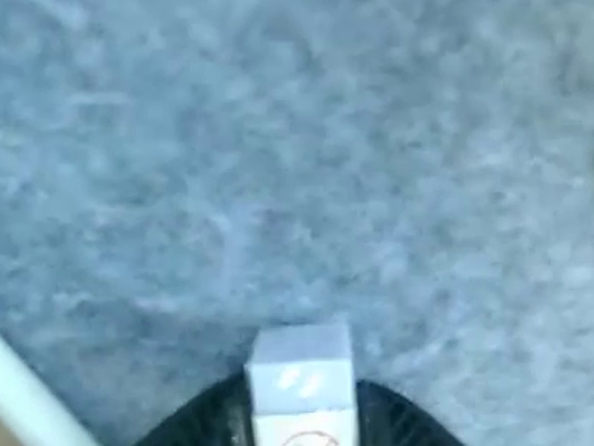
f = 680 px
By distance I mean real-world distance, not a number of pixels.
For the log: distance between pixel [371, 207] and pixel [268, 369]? About 3.1 centimetres, straight-line.
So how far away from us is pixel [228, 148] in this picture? 11.0 centimetres, roughly.
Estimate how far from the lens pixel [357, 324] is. Pixel [357, 324] sits about 11.7 centimetres away.
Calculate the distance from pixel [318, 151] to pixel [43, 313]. Roughly 5.4 centimetres.
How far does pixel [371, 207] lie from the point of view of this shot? That's 11.2 centimetres.
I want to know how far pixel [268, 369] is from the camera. It's about 10.3 centimetres away.
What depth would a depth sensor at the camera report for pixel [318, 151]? 11.0 centimetres.
